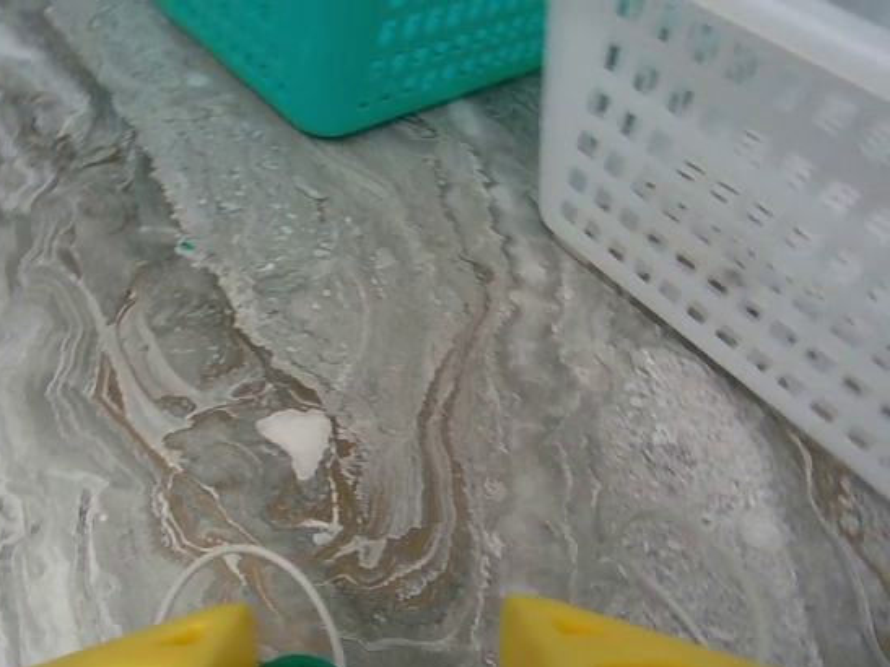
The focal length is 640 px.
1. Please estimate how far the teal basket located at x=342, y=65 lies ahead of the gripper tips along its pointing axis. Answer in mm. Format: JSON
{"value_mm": 171}
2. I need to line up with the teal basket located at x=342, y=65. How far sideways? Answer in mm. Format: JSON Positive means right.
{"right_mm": -10}
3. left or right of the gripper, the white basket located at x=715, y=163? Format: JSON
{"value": "right"}
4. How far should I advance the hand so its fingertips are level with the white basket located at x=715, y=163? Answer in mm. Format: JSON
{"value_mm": 90}
